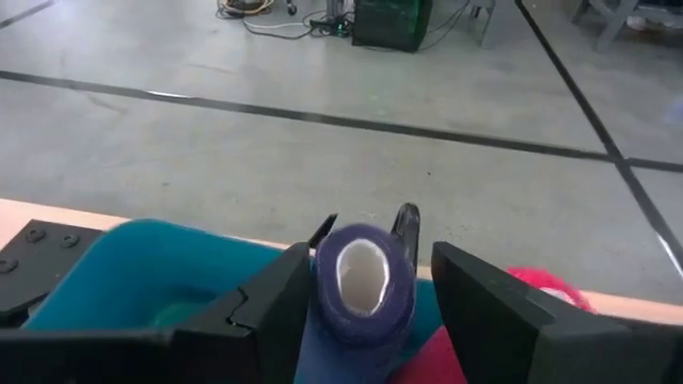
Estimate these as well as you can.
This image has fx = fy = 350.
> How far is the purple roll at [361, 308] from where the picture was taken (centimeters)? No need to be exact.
About 10 cm
